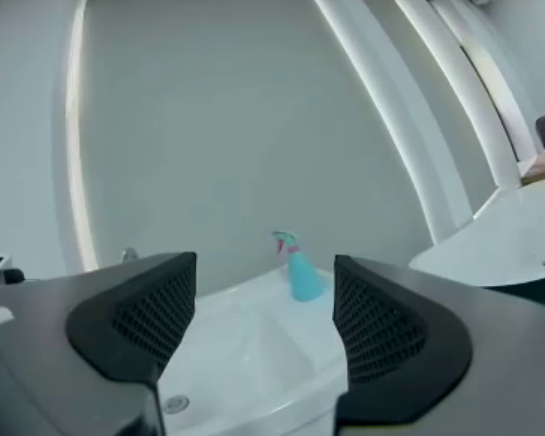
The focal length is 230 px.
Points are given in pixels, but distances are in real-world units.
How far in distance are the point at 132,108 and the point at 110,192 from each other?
0.38 metres

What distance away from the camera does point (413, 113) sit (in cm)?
100.2

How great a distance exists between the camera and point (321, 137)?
1.03 meters

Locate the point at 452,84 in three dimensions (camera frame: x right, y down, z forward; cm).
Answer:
(158.7, -102.2, 141.5)

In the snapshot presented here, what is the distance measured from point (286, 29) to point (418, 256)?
4.563 feet

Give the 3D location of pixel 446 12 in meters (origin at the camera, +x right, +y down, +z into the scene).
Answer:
(2.099, -2.156, 1.510)

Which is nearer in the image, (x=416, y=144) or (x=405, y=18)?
(x=416, y=144)

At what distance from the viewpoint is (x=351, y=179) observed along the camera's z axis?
1061 millimetres

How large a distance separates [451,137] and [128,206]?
2021 mm

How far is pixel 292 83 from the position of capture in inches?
39.76

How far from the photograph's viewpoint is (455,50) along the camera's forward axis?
4.089 ft

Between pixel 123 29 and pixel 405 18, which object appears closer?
pixel 123 29

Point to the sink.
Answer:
(250, 364)

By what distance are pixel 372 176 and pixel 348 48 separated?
32.73 inches

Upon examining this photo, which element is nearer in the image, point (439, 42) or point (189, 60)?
point (189, 60)

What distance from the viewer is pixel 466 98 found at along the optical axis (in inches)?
54.36

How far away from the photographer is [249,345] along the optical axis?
1.612ft

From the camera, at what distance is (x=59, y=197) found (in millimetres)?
622
